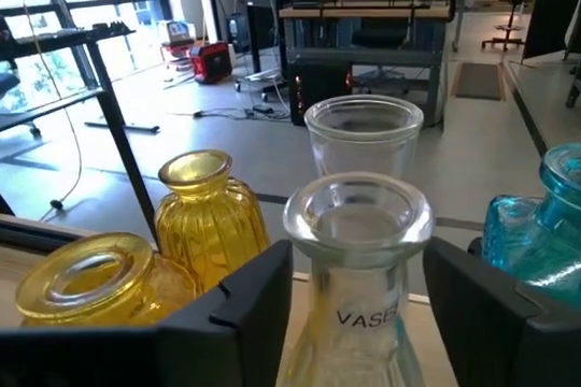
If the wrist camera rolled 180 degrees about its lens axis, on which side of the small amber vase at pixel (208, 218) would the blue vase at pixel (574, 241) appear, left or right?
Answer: left
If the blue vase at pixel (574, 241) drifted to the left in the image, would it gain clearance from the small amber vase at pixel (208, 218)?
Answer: no
